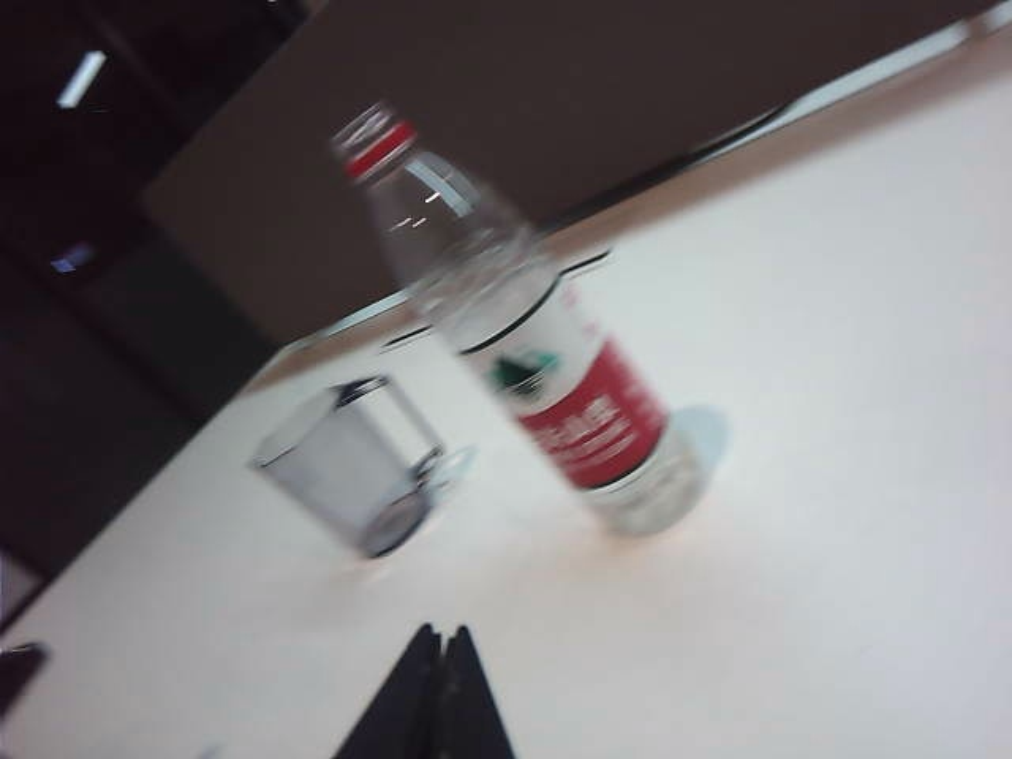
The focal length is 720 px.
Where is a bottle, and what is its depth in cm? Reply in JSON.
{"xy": [465, 256], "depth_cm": 28.5}
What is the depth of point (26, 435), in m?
2.458
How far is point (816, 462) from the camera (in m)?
0.316
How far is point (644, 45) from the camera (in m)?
0.653
